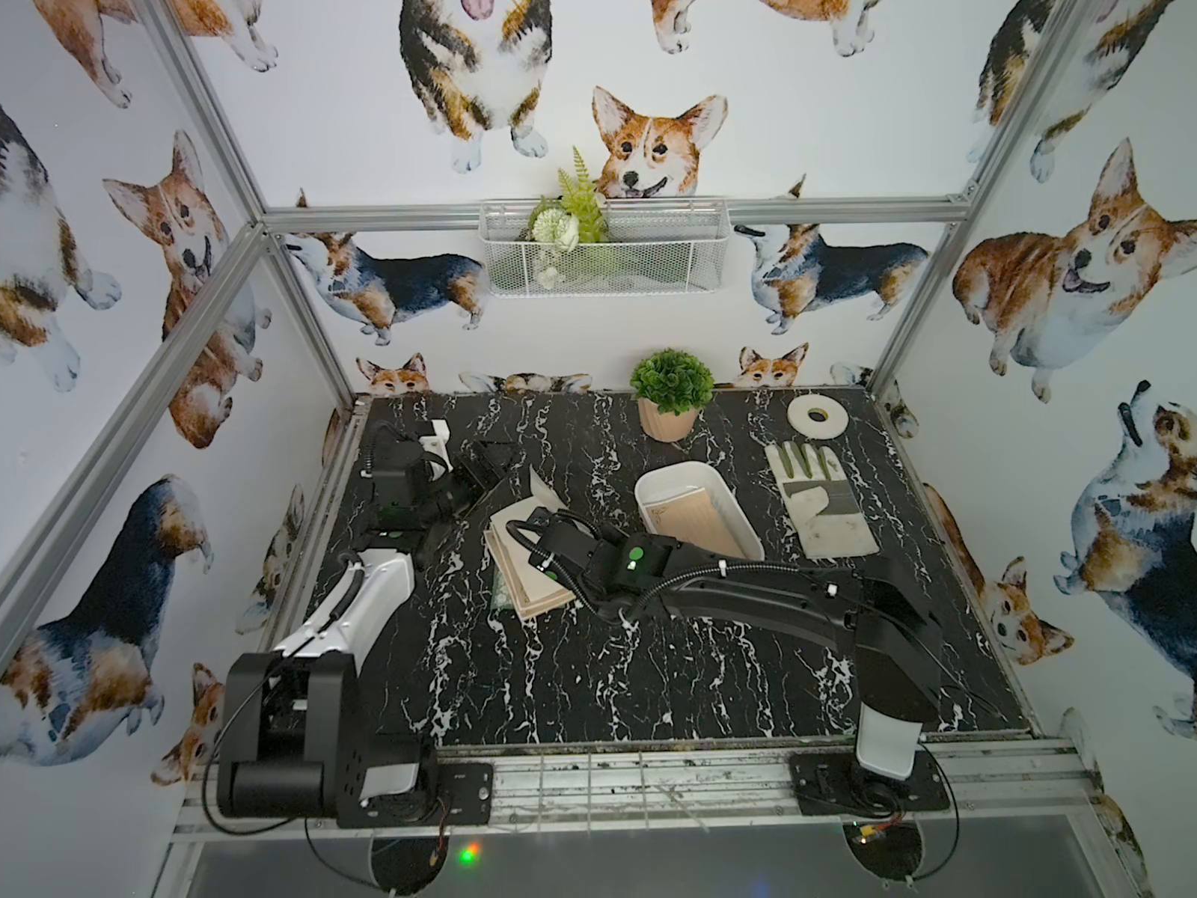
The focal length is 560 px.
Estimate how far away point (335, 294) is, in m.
1.069
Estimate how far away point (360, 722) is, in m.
0.465
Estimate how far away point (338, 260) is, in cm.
101.2
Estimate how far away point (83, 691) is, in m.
0.599
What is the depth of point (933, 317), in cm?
109.3
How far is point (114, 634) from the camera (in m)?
0.639
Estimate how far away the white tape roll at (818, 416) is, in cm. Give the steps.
Real size ≈ 11.7 cm
Opposite edges: (798, 396), (838, 436)
Apparent size = √((838 − 798)² + (436 − 396)²) = 57 px
Distance = focal length × real size / apparent size = 560 × 11.7 / 57 = 114.9 cm
